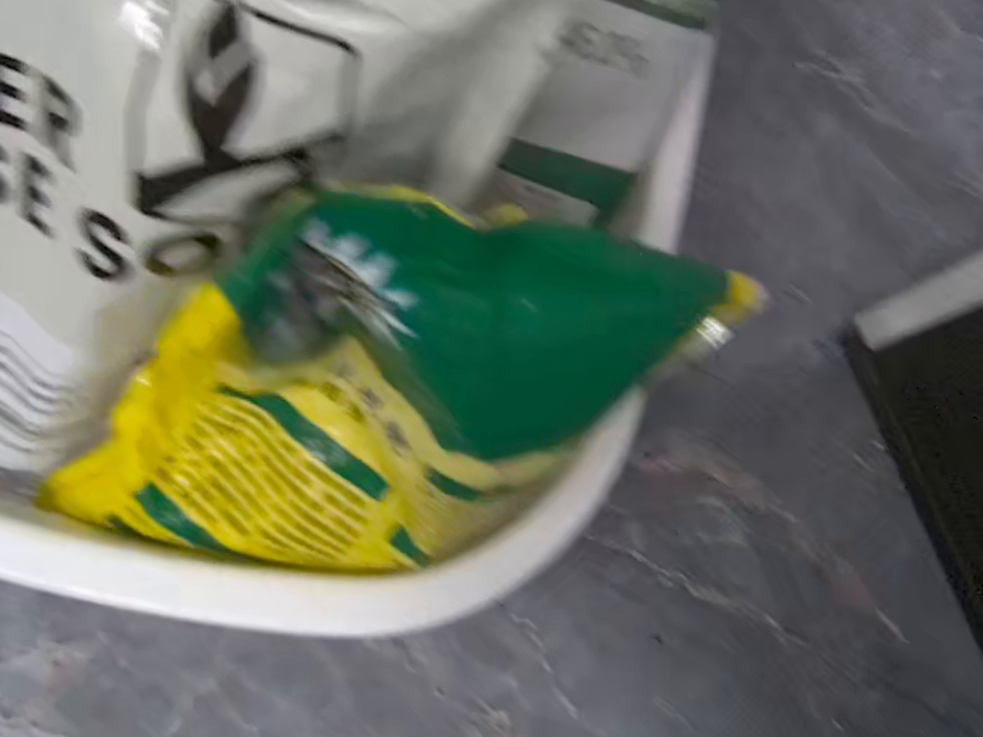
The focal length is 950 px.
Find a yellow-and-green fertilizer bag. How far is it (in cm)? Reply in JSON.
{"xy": [365, 392], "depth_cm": 19.3}
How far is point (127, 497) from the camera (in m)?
0.215
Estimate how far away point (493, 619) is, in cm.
30.7
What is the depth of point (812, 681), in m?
0.324
